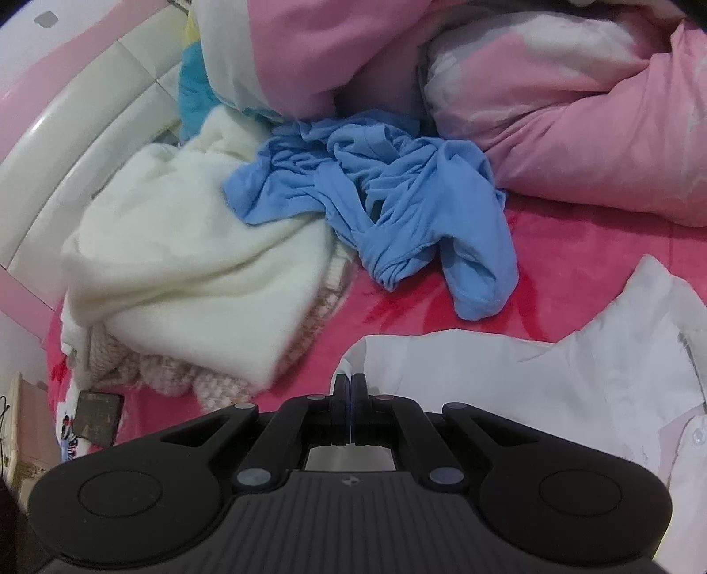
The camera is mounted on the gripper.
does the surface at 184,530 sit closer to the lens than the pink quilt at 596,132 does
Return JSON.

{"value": true}

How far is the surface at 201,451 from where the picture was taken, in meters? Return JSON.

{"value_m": 0.061}

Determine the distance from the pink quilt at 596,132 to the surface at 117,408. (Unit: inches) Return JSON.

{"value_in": 21.0}

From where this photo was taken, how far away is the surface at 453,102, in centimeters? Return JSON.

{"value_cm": 19.1}

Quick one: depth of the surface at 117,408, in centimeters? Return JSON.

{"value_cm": 30.2}

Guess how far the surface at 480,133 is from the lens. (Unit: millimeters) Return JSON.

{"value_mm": 202}

